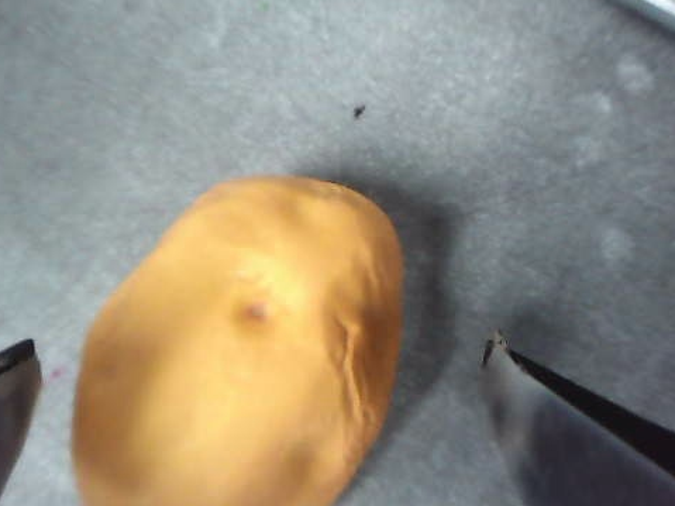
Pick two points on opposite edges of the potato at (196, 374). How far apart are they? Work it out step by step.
Actual span ≈ 6.1 cm
Edges: (81, 372), (392, 380)
Apparent span = √((392 - 81)² + (380 - 372)²) = 311 px
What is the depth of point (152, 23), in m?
0.193
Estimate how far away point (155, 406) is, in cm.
11.3
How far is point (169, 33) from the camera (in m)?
0.191
